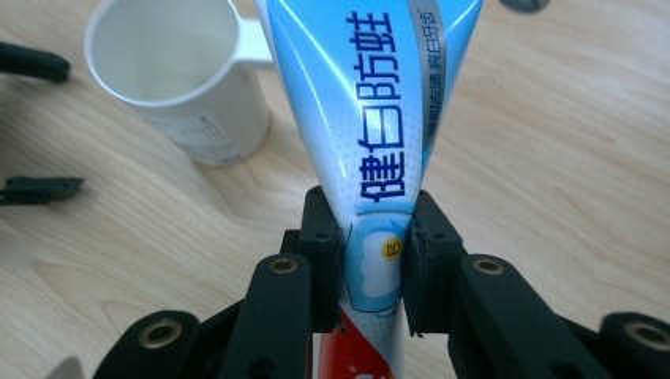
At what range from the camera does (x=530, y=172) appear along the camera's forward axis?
25.2 centimetres

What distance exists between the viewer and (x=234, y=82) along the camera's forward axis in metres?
0.171

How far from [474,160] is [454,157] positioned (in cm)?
1.5

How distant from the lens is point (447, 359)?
219mm

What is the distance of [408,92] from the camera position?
77 mm

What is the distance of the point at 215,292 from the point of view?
22.7 centimetres

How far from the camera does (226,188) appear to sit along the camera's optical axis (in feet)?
0.817

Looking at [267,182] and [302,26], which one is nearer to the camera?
[302,26]

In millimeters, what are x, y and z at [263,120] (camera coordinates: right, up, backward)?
(-49, 47, -237)

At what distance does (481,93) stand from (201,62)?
207 mm

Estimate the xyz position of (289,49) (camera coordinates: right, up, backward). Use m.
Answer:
(-0.010, 0.031, -0.077)

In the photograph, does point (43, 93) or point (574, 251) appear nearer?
point (574, 251)

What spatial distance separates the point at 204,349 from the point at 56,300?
23.6 cm

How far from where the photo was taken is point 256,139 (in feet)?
0.787

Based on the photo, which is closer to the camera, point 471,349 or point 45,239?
point 471,349

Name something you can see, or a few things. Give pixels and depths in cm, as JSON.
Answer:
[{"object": "white mug", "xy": [177, 75], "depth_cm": 22.3}, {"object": "toothpaste tube", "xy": [372, 101], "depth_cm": 7.6}]

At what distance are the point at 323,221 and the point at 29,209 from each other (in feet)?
0.884

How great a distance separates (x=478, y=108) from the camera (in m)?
0.265
